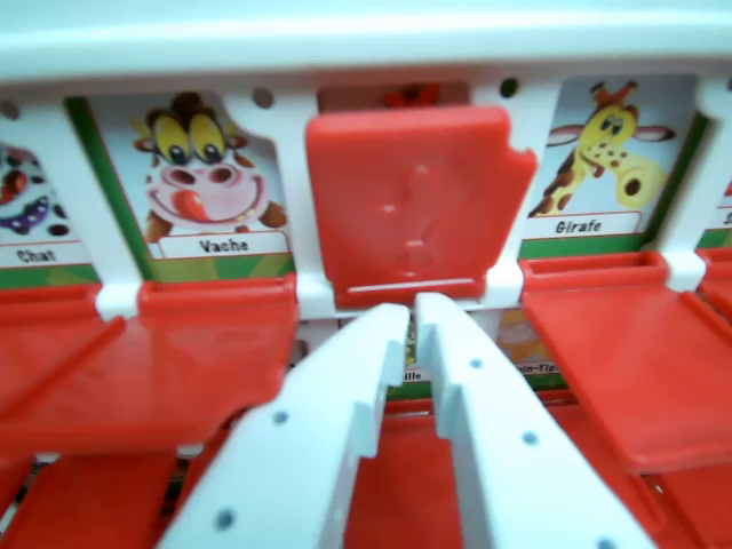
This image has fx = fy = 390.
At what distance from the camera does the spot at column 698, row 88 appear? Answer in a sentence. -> It's about 5.3 cm away.
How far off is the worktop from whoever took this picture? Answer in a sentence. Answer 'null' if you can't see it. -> null
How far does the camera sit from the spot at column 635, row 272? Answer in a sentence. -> That's 6.6 cm.
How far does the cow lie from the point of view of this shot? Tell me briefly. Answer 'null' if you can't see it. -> Maybe 6.0 cm.
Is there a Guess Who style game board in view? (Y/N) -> Y
